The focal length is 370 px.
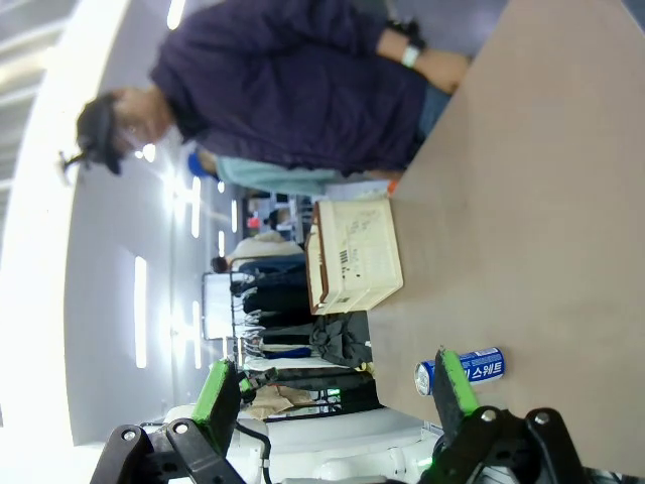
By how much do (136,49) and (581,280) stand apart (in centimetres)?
356.9

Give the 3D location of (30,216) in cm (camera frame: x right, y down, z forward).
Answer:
(-191.2, -21.9, 182.4)

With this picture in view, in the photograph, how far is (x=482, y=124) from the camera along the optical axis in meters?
0.517

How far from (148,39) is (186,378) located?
3.275 meters

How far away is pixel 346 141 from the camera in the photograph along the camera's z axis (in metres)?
0.831

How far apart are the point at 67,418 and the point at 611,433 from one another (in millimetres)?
2570

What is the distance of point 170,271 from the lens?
320.2cm

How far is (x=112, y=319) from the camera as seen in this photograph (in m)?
2.383

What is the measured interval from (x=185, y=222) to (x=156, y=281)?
794mm

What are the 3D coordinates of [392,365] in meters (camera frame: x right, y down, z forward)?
(0.195, 0.342, 1.044)

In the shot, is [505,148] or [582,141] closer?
[582,141]

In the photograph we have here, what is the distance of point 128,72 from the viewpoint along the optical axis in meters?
2.595

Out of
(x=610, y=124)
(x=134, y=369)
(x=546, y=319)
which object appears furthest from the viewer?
(x=134, y=369)

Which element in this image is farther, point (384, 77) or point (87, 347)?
point (87, 347)

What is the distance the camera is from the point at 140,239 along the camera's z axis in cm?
283.7

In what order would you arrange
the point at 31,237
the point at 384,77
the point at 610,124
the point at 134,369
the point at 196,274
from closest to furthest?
the point at 610,124, the point at 384,77, the point at 31,237, the point at 134,369, the point at 196,274

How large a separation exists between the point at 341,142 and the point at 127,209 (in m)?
2.520

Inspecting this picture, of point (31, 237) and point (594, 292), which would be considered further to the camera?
point (31, 237)

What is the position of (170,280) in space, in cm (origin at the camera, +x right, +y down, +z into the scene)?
(-144.5, 28.3, 318.7)

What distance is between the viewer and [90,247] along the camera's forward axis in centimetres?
225.7

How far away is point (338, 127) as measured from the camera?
0.804m

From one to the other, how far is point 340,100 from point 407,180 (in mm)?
252

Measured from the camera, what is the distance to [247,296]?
1.863m
